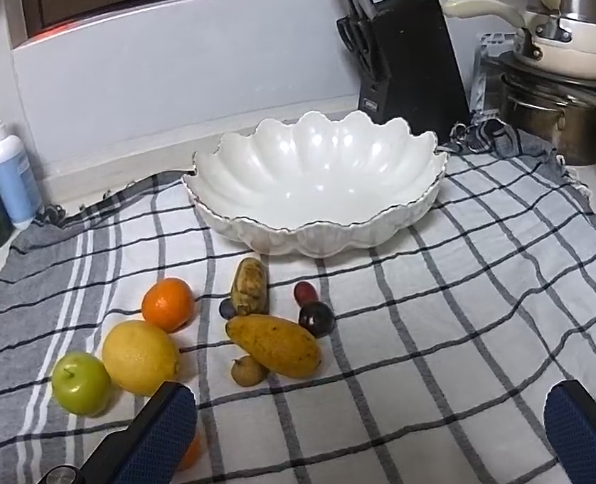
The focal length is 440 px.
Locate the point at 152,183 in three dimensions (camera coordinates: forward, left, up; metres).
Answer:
(0.579, 0.202, 0.081)

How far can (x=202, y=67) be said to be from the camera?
58.9 cm

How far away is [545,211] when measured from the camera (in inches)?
17.40

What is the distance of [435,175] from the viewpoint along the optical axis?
44.0 cm

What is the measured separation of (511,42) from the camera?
61.2 centimetres

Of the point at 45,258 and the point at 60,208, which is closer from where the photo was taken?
the point at 45,258

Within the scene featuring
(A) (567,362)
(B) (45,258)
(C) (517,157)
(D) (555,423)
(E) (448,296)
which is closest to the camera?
(D) (555,423)

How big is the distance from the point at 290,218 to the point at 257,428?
25.7 cm

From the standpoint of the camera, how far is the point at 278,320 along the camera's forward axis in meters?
0.302

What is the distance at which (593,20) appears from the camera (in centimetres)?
45.2

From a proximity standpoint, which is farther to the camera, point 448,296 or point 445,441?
point 448,296

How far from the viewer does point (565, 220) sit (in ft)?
1.370

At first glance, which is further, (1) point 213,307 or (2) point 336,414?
(1) point 213,307

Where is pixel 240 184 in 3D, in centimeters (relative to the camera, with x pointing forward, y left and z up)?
(53.5, 7.2, 7.0)

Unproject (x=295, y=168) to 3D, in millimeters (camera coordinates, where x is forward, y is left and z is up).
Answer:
(567, 4, 96)

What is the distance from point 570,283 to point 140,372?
37.3cm

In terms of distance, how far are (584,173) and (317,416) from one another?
1.726 feet

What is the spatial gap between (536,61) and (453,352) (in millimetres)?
459

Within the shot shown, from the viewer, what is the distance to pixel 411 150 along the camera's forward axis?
508 millimetres

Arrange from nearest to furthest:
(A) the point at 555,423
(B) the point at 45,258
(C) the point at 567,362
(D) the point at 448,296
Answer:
(A) the point at 555,423 < (C) the point at 567,362 < (D) the point at 448,296 < (B) the point at 45,258

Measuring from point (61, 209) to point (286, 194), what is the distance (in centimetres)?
33.2

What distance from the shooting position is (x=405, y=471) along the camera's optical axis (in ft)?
0.780

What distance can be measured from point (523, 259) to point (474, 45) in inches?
15.96
